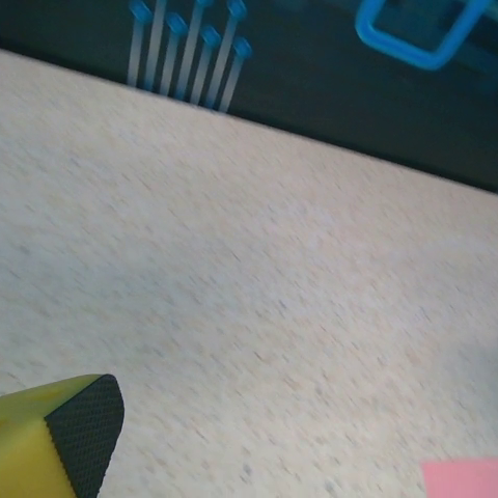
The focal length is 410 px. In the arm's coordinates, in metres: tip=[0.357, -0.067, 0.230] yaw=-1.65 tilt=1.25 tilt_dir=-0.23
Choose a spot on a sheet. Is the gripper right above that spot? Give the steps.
Sheet: pixel (474, 478)
Going straight down, the gripper lands: below the image
Offset right in the image ≈ 0.255 m
Offset up in the image ≈ 0.052 m
Image right, in the arm's axes = (cos(yaw), sin(yaw)) = (cos(-1.65), sin(-1.65)) = (-0.079, -0.997)
Image up, in the arm's axes = (-sin(yaw), cos(yaw)) = (0.997, -0.079)
Move = offset right · image right + offset up · image up = 0.255 · (-0.079, -0.997) + 0.052 · (0.997, -0.079) = (0.032, -0.258) m
Goal = tip + move = (0.357, -0.067) + (0.032, -0.258) = (0.389, -0.325) m
Length of the move = √(0.032² + (-0.258)²) = 0.260 m
Lined up (within 0.02 m)? 0.260 ≥ 0.02, so no
